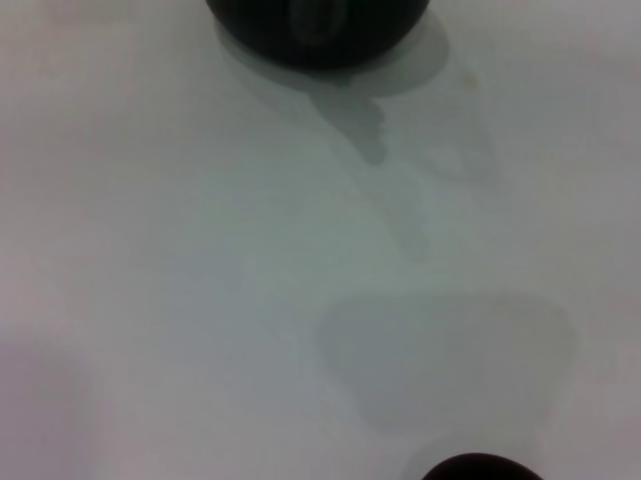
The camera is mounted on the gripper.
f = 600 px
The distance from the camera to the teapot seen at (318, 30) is 0.27 m.
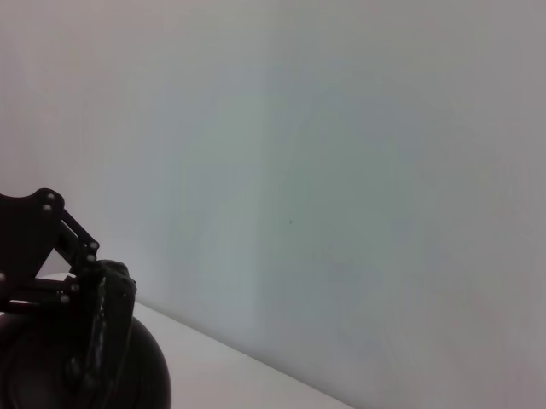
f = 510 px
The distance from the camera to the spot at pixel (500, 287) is 0.37 m.
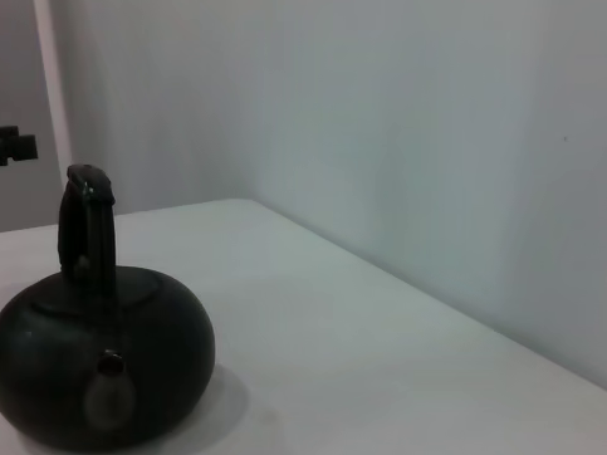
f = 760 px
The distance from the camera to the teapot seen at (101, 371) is 0.36 m.
